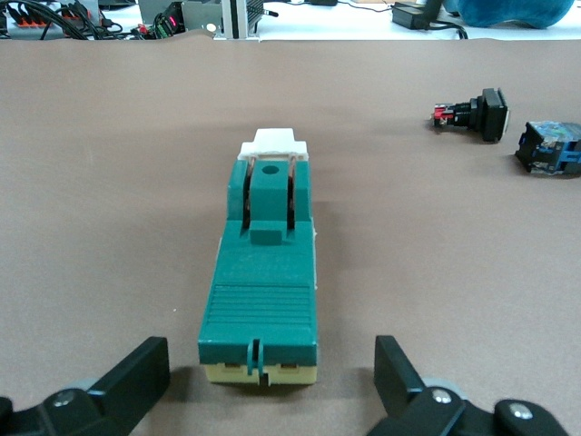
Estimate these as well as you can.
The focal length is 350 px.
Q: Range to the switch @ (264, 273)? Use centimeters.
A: Maybe 14.6 centimeters.
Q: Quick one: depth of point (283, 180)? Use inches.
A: Point (283, 180) sits about 6.8 inches away.
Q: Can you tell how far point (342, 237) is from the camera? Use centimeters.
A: About 21.2 centimeters from the camera.
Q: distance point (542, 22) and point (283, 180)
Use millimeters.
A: Estimated: 874 millimeters.
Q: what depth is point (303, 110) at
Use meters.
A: About 0.370 meters.
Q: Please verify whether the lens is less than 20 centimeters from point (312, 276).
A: Yes
